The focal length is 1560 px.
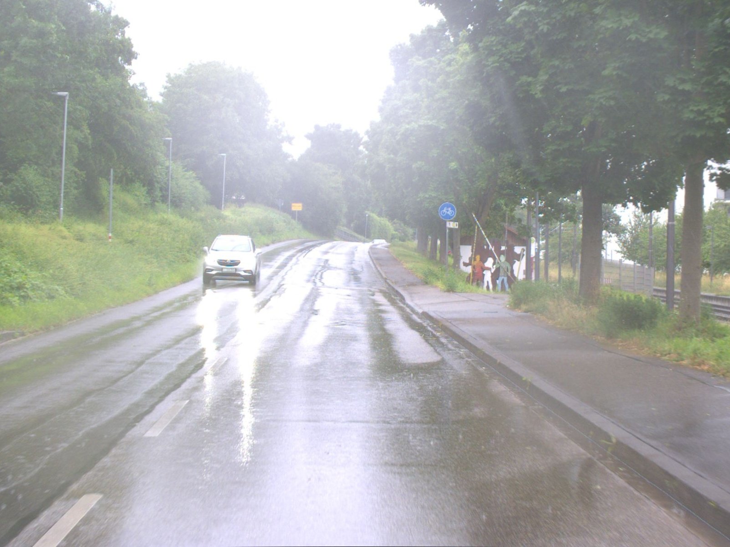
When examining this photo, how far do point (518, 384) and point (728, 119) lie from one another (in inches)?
191

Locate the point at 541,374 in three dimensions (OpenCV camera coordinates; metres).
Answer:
(1.99, 1.13, 17.71)

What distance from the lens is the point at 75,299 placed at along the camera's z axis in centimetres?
3133

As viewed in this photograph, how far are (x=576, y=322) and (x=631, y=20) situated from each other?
319 inches

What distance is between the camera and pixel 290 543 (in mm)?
8164

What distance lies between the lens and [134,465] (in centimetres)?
1079

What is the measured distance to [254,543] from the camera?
8255 mm

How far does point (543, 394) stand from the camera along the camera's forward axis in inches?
648

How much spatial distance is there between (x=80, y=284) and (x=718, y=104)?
18291mm

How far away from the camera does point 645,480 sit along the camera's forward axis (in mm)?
10545

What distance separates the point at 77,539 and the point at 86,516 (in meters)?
0.63

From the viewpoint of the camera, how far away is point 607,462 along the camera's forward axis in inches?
444

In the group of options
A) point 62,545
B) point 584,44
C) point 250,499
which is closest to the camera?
point 62,545

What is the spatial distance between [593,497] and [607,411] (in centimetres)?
389

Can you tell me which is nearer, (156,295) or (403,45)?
(156,295)

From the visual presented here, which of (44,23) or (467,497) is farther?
(44,23)

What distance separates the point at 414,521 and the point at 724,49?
1292cm

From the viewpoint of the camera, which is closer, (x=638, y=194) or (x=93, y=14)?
(x=638, y=194)

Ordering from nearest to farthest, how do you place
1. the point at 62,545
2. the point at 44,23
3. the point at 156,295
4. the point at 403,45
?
the point at 62,545
the point at 156,295
the point at 44,23
the point at 403,45

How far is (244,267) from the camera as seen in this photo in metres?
52.6

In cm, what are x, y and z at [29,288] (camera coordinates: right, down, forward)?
(-635, 29, 2962)

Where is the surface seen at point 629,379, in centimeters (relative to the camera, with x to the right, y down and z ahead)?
(278, 110, 1641)

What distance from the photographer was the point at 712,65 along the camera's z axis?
20401 millimetres
